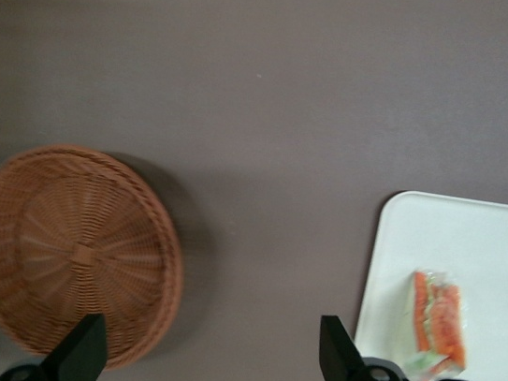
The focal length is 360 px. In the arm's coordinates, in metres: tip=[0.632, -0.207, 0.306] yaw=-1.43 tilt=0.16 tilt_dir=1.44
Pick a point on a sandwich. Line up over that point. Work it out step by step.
Sandwich: pixel (437, 319)
Where the gripper would land: (269, 215)
Error right in the image ≈ 0.183 m
Error up in the image ≈ -0.100 m
Image right, in the arm's axes = (cos(yaw), sin(yaw)) = (cos(-1.43), sin(-1.43)) = (0.140, -0.990)
Image up, in the arm's axes = (-sin(yaw), cos(yaw)) = (0.990, 0.140)
Move = error right · image right + error up · image up = 0.183 · (0.140, -0.990) + (-0.100) · (0.990, 0.140) = (-0.073, -0.195) m
New position = tip + move = (0.632, -0.207) + (-0.073, -0.195) = (0.559, -0.402) m
Distance to move = √((-0.073)² + (-0.195)²) = 0.208 m
Already lined up (within 0.02 m)? 0.208 ≥ 0.02, so no
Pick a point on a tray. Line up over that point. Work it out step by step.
Tray: pixel (493, 254)
Where the gripper would land: (269, 215)
Error right in the image ≈ 0.264 m
Error up in the image ≈ -0.042 m
Image right, in the arm's axes = (cos(yaw), sin(yaw)) = (cos(-1.43), sin(-1.43)) = (0.140, -0.990)
Image up, in the arm's axes = (-sin(yaw), cos(yaw)) = (0.990, 0.140)
Move = error right · image right + error up · image up = 0.264 · (0.140, -0.990) + (-0.042) · (0.990, 0.140) = (-0.005, -0.267) m
New position = tip + move = (0.632, -0.207) + (-0.005, -0.267) = (0.627, -0.474) m
Distance to move = √((-0.005)² + (-0.267)²) = 0.267 m
Already lined up (within 0.02 m)? 0.267 ≥ 0.02, so no
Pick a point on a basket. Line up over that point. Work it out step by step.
Basket: pixel (72, 254)
Where the gripper would land: (269, 215)
Error right in the image ≈ -0.266 m
Error up in the image ≈ -0.055 m
Image right, in the arm's axes = (cos(yaw), sin(yaw)) = (cos(-1.43), sin(-1.43)) = (0.140, -0.990)
Image up, in the arm's axes = (-sin(yaw), cos(yaw)) = (0.990, 0.140)
Move = error right · image right + error up · image up = -0.266 · (0.140, -0.990) + (-0.055) · (0.990, 0.140) = (-0.092, 0.256) m
New position = tip + move = (0.632, -0.207) + (-0.092, 0.256) = (0.540, 0.049) m
Distance to move = √((-0.092)² + 0.256²) = 0.272 m
Already lined up (within 0.02 m)? 0.272 ≥ 0.02, so no
